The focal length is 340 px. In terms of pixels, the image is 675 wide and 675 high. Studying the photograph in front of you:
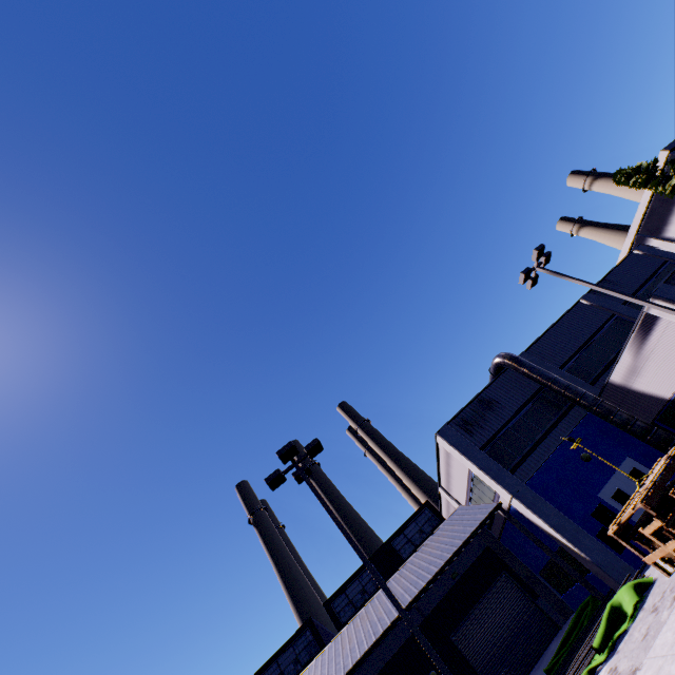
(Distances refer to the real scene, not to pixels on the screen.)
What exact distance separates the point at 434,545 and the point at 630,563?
974cm

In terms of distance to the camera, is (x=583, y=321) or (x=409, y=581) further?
(x=583, y=321)

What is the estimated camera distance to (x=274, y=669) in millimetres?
22750

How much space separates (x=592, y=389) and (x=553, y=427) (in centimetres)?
366

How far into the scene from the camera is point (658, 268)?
1037 inches

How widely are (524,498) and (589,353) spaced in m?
11.5

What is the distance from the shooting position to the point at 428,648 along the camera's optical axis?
27.6 feet

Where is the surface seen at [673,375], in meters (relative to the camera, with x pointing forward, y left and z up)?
(15.77, -15.69, -1.80)

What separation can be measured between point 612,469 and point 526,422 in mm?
4347

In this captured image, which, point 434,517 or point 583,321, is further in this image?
point 434,517

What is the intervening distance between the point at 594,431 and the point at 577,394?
212 cm

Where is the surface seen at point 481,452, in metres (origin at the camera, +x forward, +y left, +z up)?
(19.20, -8.19, -6.57)

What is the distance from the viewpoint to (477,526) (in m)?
17.9

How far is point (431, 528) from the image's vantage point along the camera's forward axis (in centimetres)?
2648

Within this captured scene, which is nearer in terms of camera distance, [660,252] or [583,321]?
[583,321]

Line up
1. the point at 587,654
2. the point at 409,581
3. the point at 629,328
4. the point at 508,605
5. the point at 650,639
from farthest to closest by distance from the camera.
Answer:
1. the point at 629,328
2. the point at 508,605
3. the point at 409,581
4. the point at 587,654
5. the point at 650,639

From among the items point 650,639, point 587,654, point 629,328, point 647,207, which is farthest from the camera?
point 647,207

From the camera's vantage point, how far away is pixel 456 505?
25297mm

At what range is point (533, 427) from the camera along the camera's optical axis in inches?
783

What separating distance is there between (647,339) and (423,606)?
1960cm

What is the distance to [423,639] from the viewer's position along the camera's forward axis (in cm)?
854

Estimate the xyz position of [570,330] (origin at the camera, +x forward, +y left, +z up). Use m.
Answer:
(24.06, -16.58, 0.49)

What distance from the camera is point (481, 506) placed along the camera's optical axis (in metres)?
20.2
